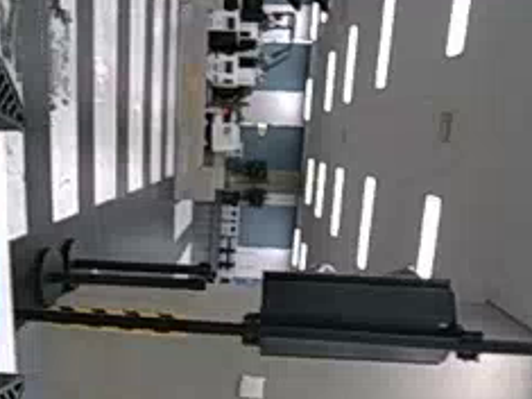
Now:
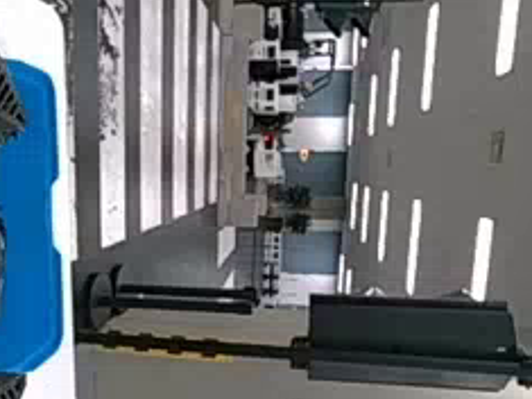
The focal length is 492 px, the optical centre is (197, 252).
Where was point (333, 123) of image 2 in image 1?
[291, 98]
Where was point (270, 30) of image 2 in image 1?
[230, 0]
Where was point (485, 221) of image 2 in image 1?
[432, 198]
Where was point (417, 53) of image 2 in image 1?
[374, 30]
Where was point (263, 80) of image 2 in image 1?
[222, 52]
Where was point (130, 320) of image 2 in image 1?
[83, 297]
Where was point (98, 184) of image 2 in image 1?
[49, 156]
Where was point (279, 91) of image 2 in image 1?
[238, 64]
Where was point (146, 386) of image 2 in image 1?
[99, 362]
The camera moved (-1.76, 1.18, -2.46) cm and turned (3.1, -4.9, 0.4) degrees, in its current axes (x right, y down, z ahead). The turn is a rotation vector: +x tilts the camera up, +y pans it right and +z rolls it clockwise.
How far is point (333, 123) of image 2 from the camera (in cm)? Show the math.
In image 1: (291, 98)
Lens distortion: small
Without the rotation = (291, 98) rotated by (-3.1, 4.9, -0.4) degrees = (333, 123)
Disparity in x = 333 - 333 = 0 px, too small to triangulate
Estimated depth ≈ 1136.4 cm
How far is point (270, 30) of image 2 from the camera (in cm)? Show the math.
In image 1: (230, 0)
Lens distortion: small
Without the rotation = (230, 0) rotated by (-3.1, 4.9, -0.4) degrees = (270, 30)
Disparity in x = 270 - 270 = 0 px, too small to triangulate
Estimated depth ≈ 915.2 cm
